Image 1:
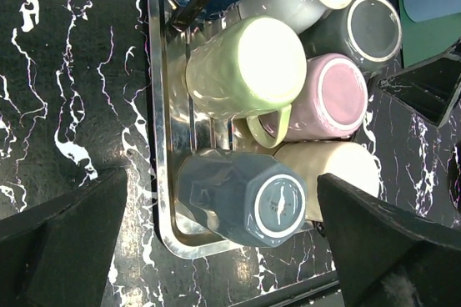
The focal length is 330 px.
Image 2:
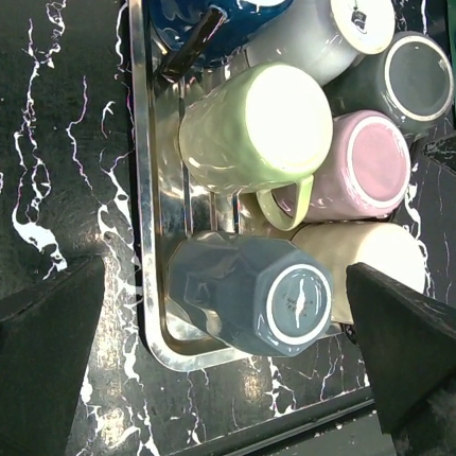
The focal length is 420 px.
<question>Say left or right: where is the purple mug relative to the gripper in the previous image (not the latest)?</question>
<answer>right</answer>
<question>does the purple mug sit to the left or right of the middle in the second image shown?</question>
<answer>right</answer>
